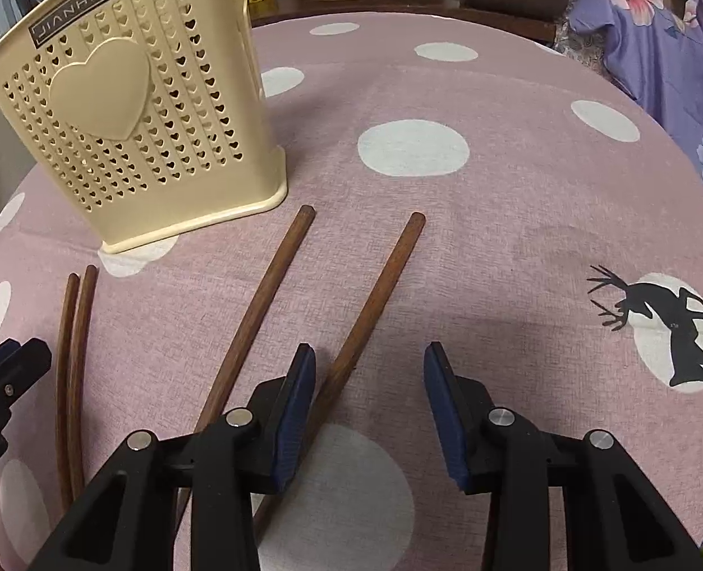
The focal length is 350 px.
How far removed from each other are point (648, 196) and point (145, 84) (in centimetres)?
29.4

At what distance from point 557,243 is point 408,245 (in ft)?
0.26

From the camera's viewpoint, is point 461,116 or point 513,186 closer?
point 513,186

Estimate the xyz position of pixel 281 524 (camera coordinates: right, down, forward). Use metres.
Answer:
(-0.026, 0.086, 0.101)

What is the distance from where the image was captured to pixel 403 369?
0.13m

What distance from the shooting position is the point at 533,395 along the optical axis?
11.4cm

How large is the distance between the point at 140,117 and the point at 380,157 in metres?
0.14

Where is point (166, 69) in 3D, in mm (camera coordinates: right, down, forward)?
(-79, -88, 107)

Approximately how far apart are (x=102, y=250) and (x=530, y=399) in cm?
25.7

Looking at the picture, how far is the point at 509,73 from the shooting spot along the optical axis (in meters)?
0.26

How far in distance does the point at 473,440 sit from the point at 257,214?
0.16m

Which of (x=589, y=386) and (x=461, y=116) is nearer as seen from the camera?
(x=589, y=386)

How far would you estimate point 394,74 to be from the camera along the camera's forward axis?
10.62 inches

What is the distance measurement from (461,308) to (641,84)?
1.999ft

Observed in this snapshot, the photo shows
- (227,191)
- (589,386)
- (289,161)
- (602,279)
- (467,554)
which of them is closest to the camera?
(467,554)

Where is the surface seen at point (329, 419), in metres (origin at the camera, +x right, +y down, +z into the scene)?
(-0.009, 0.050, 0.122)

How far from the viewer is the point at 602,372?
11.3 centimetres

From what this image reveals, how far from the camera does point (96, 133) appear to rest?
0.12m

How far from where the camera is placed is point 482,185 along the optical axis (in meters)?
0.18

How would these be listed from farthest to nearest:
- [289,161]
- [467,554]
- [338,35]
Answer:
[338,35]
[289,161]
[467,554]

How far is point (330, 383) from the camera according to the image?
0.13 metres

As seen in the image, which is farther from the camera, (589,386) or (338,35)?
(338,35)

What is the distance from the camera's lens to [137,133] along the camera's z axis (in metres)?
0.13
